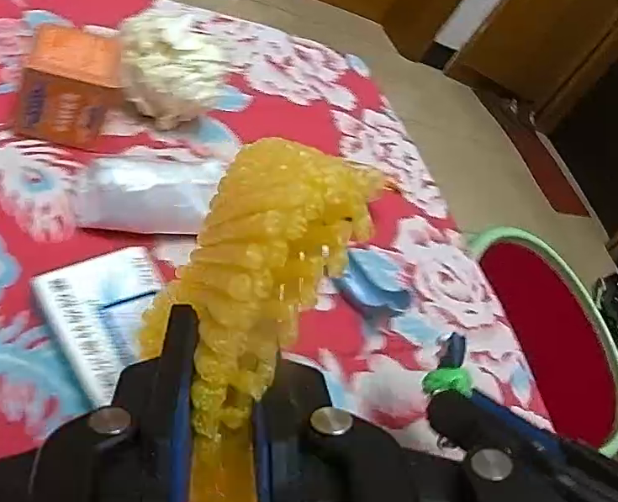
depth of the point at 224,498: 10.0 centimeters
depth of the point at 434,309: 31.9 centimeters
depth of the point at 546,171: 233.2 centimeters
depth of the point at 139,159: 21.9 centimeters
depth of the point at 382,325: 28.7 centimeters
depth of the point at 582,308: 51.7 centimeters
